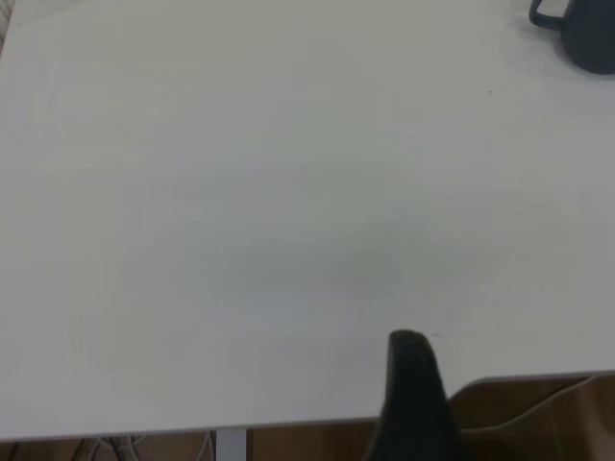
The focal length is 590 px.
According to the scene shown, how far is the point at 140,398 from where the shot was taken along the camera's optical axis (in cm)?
47.2

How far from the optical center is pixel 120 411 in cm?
46.8

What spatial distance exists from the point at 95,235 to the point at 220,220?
11.2cm

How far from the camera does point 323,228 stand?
1.714 ft

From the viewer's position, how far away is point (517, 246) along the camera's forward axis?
507mm

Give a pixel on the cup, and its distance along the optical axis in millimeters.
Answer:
(588, 38), 543 millimeters

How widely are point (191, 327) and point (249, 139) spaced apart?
0.188 metres

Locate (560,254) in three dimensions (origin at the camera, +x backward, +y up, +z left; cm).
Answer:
(-50.1, -1.5, -20.8)

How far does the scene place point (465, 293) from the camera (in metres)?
0.492

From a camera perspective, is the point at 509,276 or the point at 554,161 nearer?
the point at 509,276

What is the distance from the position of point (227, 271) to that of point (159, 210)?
89 millimetres

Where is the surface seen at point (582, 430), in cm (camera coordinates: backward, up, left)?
(-120.9, -39.4, -54.6)

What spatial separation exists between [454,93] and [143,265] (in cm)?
33.3

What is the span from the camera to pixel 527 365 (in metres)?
0.467

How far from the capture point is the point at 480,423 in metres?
1.222

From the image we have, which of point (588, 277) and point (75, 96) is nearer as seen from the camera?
point (588, 277)

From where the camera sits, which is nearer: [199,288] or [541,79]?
[199,288]

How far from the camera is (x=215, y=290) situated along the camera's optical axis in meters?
0.504
